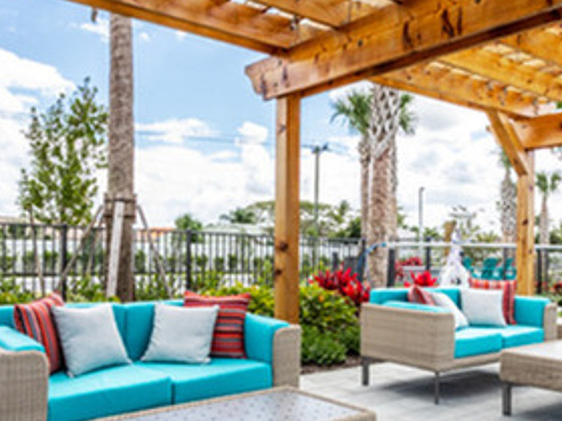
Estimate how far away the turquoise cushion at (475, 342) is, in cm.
473.4
